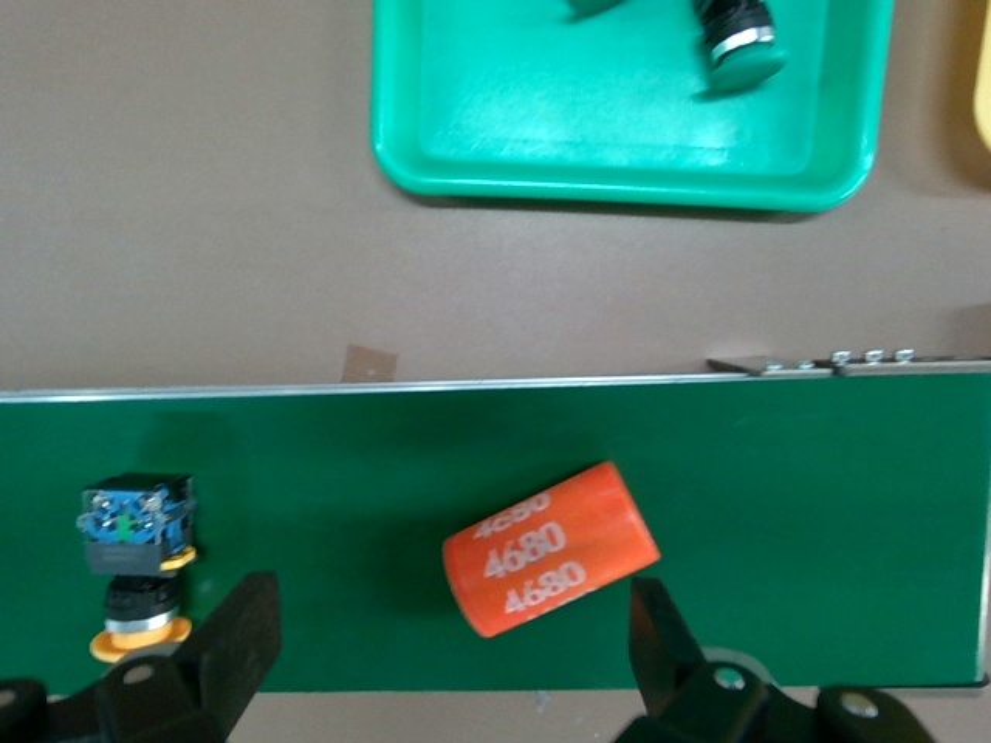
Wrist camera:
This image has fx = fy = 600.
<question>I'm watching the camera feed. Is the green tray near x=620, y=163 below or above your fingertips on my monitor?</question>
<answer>above</answer>
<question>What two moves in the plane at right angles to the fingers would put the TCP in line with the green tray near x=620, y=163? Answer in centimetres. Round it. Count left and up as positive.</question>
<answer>(-8, 15)</answer>
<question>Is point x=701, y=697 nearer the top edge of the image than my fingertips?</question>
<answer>no</answer>
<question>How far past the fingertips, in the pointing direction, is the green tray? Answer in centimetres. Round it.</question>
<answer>18</answer>
